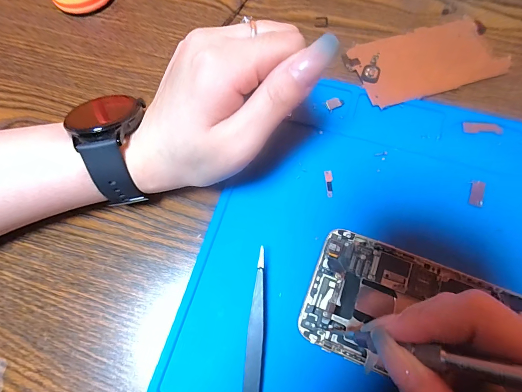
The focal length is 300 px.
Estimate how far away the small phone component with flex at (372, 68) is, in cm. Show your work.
Edge pixels: (377, 53), (367, 82)
True span ~ 2.3 cm
Apparent span = sqrt((377 - 367)**2 + (82 - 53)**2) = 31 px
Distance = focal length * true span / apparent span = 300 * 2.3 / 31 = 22.3 cm
